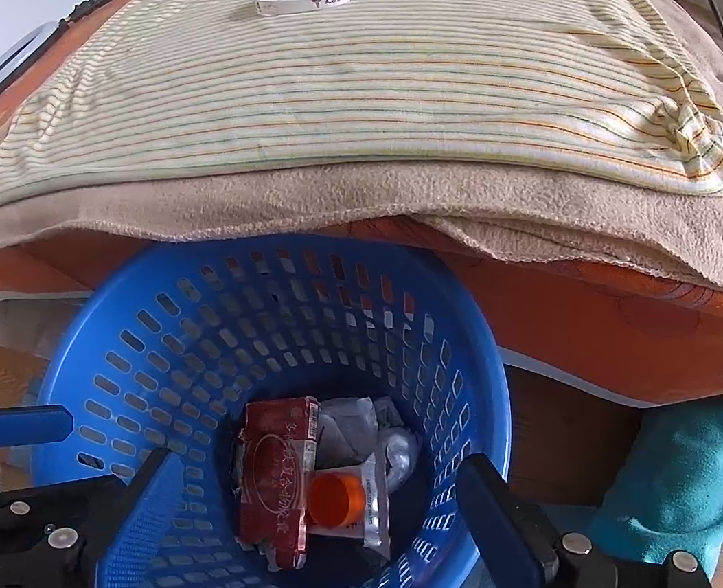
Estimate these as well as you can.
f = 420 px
Question: For the spot at (90, 218) and the spot at (425, 357), whose distance to the camera is larger?
Answer: That would be the spot at (425, 357).

Question: Please tell me the depth of the spot at (136, 94) as seen from the camera. Answer in cm.
Answer: 22.2 cm.

Question: In terms of distance from the camera, does the spot at (603, 242) exceed the spot at (108, 194)?
Answer: No.

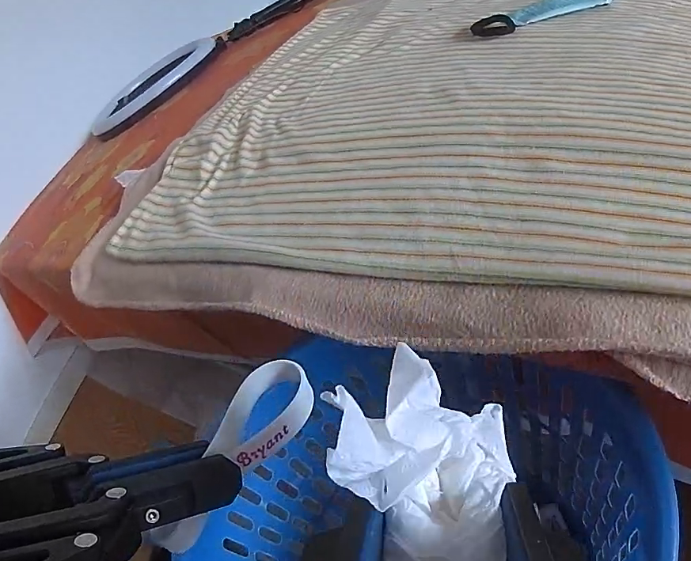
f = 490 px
Question: For the spot at (227, 279) and the spot at (70, 93), whose distance to the camera is larger?
Answer: That would be the spot at (70, 93).

Question: Please tell me the depth of the spot at (59, 255) as seen from the camera. Answer in cm.
Answer: 44.6 cm.

Question: In terms of distance from the camera, does the spot at (101, 539) exceed the spot at (218, 114)?
Answer: No.

